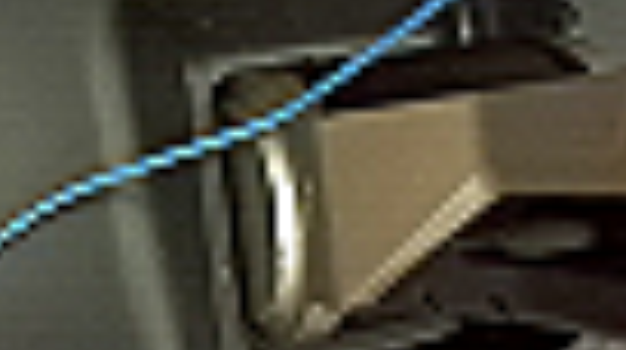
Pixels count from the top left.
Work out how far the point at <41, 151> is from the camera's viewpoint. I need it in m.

Approximately 0.379 m.

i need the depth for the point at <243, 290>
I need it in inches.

Approximately 14.7 in.

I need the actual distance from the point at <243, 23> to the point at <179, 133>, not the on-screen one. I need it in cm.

Approximately 9.4 cm.

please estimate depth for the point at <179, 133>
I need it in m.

Approximately 0.394 m.

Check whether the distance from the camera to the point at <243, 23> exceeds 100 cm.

No.

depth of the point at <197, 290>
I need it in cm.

Approximately 39.4 cm.

